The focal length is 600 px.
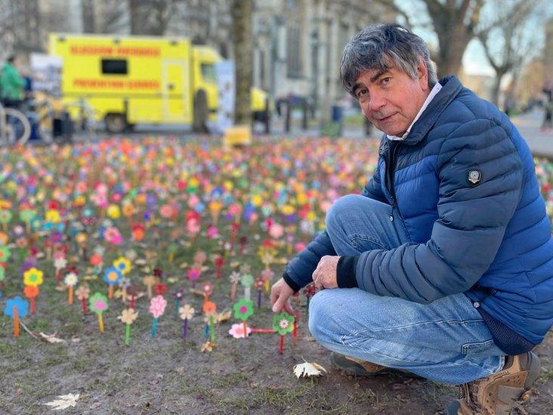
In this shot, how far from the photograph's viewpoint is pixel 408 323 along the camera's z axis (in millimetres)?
1885

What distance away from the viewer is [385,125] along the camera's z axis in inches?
76.6

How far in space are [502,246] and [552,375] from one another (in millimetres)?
998

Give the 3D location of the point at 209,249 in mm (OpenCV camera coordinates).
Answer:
(-477, 302, 4321)

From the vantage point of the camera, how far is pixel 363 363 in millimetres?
2357

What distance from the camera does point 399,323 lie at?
1.89 meters

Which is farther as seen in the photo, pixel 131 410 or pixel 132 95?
pixel 132 95

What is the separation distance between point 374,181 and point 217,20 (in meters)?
30.6

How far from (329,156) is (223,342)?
24.8ft

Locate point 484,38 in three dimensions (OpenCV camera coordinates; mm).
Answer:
(7358, -5958, 20969)

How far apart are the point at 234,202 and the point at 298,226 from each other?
0.74m

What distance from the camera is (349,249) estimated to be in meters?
2.20

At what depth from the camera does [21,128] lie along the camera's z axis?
11.4 meters

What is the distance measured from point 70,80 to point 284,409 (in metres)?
17.5

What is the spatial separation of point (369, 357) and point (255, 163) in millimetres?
7105

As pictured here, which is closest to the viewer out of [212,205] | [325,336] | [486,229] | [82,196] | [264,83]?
[486,229]

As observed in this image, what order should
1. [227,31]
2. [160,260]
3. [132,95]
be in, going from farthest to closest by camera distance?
[227,31] → [132,95] → [160,260]

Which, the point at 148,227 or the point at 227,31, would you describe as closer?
the point at 148,227

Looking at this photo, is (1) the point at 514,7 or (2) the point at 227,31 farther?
(2) the point at 227,31

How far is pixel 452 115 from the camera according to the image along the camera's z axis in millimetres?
1794

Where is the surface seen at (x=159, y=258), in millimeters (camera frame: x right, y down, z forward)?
(-794, 343, 4108)

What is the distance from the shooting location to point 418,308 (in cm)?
189

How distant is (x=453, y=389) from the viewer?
2.32 metres
